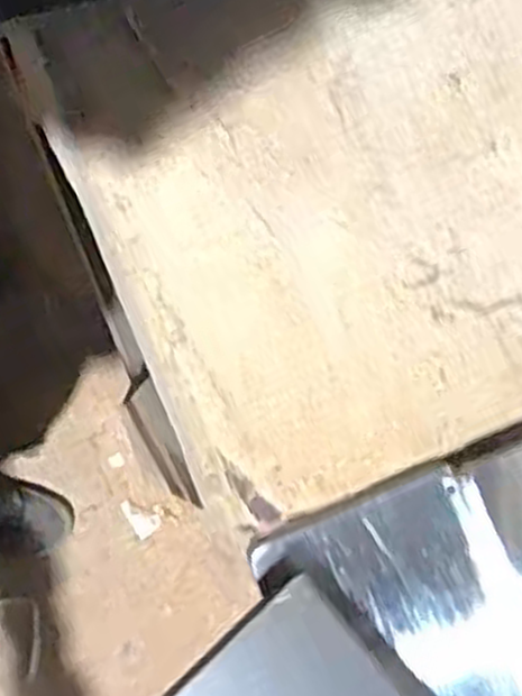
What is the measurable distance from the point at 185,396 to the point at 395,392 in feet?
0.418

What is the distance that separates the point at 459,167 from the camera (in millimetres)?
588

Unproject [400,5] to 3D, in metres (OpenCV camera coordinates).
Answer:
(0.096, -0.235, 0.596)

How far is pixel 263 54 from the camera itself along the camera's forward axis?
1.882 ft

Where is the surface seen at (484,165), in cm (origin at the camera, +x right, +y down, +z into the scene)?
(14.5, -12.1, 59.0)

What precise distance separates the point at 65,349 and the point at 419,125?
103.5cm

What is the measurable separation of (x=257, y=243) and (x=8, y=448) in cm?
103.1

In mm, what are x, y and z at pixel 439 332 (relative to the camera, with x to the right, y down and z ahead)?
(109, -12, 573)

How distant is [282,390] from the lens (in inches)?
21.90

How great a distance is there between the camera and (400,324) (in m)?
0.571

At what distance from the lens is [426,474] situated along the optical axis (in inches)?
22.24

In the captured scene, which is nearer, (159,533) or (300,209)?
(300,209)

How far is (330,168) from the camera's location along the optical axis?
0.574 metres

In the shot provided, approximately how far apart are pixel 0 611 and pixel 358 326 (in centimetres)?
113.7

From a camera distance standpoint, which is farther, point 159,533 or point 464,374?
point 159,533

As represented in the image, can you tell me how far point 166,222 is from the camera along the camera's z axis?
0.557m

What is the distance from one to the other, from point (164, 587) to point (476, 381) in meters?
0.997

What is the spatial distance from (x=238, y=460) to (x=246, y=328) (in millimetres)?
79

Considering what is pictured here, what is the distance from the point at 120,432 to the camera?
1.491 m

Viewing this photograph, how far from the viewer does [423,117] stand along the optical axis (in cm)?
58.8

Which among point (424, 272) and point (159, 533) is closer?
point (424, 272)
